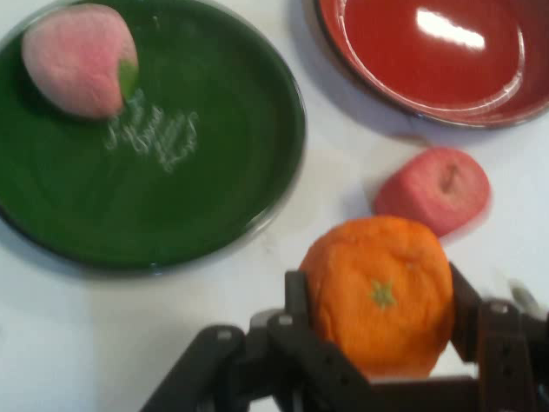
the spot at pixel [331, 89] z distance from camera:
0.43 meters
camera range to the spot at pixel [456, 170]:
0.35 meters
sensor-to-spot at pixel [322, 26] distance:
0.41 meters
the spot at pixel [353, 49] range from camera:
0.44 meters
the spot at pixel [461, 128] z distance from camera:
0.41 meters
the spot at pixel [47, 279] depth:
0.34 meters
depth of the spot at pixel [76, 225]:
0.35 meters
